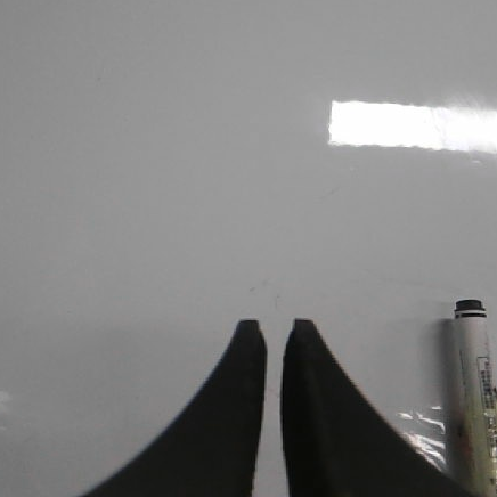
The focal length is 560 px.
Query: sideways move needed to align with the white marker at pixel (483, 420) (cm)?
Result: right by 2.9
